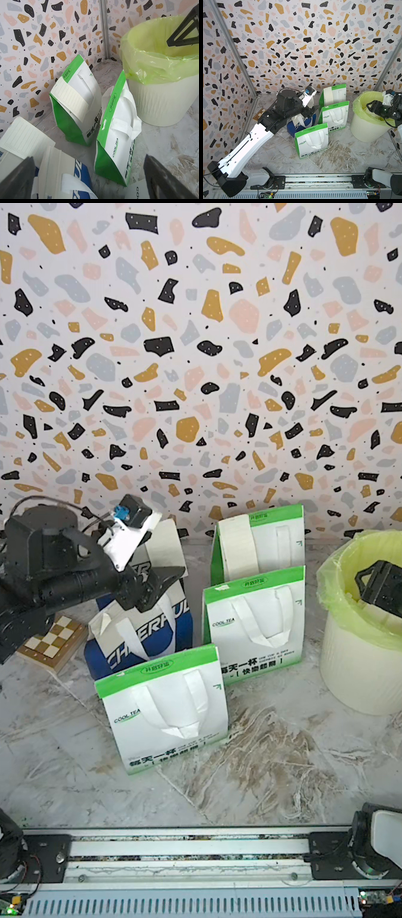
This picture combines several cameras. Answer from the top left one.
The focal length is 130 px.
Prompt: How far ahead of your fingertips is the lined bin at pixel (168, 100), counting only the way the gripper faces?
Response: about 26.4 centimetres

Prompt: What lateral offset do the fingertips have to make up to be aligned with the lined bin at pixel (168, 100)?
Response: right: 22.9 centimetres

